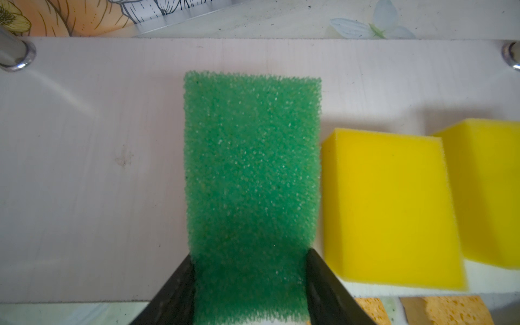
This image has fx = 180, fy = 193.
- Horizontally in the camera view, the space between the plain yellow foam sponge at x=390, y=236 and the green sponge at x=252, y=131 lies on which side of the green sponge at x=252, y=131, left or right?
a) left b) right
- b
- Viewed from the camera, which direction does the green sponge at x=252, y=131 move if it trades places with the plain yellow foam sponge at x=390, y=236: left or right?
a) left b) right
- b
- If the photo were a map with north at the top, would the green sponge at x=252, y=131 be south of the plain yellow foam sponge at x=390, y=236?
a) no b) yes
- a
